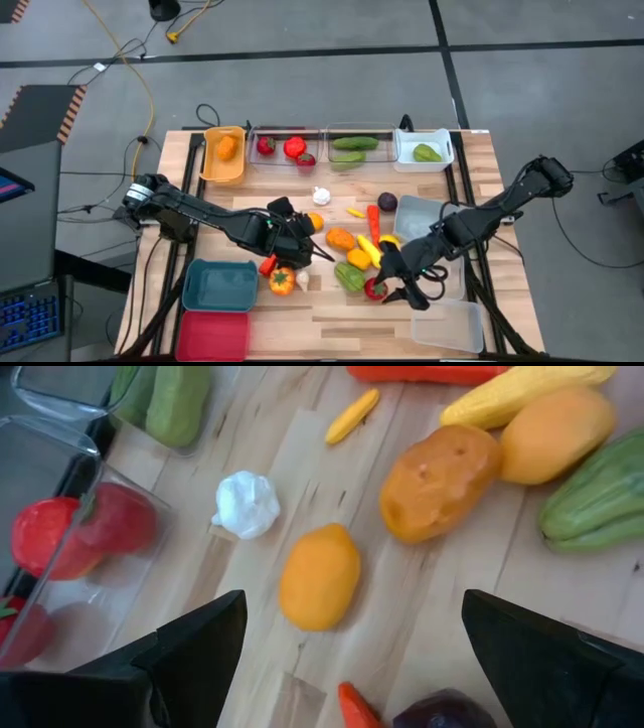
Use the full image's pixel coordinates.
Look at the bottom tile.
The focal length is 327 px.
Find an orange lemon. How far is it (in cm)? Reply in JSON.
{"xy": [319, 576], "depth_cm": 22.5}
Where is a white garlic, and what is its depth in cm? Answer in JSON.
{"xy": [246, 506], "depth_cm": 26.6}
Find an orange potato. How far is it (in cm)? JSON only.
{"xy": [437, 479], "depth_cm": 21.2}
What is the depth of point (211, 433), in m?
0.353
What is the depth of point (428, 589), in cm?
25.1
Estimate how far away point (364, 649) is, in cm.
25.5
